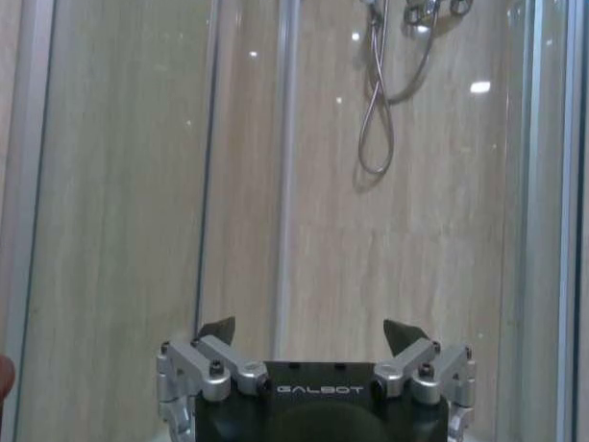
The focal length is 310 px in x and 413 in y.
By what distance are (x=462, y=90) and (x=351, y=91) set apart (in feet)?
1.251

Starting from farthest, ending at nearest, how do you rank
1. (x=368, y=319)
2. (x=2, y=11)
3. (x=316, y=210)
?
(x=316, y=210)
(x=368, y=319)
(x=2, y=11)

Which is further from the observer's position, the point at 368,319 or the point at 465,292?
the point at 368,319

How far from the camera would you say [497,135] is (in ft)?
3.254

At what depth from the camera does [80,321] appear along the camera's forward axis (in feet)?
1.934

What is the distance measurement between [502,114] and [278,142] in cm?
78.5

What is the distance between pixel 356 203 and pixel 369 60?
412 mm

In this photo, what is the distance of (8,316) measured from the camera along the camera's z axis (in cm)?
55.6

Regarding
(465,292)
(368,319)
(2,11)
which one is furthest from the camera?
(368,319)

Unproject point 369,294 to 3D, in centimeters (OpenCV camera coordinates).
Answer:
(26.2, 19.2, 109.4)

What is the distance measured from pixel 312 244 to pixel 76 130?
79.3 cm

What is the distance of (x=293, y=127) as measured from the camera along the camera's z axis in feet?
4.229

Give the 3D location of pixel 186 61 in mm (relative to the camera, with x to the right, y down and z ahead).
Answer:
(-294, -327, 861)

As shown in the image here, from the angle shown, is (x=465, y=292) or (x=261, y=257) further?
(x=261, y=257)

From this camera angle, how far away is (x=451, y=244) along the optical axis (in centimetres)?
101.0

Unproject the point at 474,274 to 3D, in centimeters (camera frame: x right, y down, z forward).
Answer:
(55.9, 12.4, 97.3)

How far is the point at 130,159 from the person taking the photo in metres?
0.645

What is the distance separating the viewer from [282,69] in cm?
131.5

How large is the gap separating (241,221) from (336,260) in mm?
361

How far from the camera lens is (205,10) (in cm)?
92.3

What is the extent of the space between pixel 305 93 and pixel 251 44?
0.269 meters

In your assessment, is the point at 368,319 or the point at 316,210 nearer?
the point at 368,319

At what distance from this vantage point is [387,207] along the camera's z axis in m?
1.105
